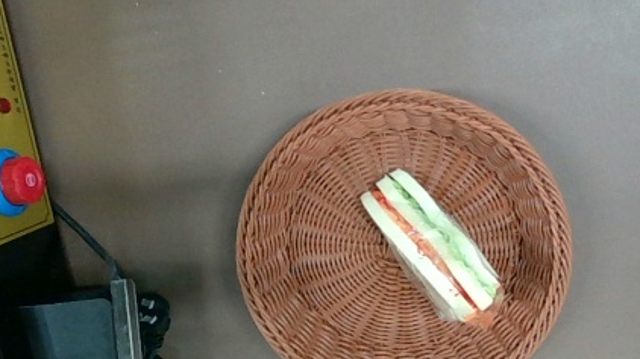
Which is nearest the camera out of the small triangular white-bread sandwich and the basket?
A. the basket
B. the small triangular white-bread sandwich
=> B
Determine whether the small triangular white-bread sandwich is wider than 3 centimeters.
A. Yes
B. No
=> A
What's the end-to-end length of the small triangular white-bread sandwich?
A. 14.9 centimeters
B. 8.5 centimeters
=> A
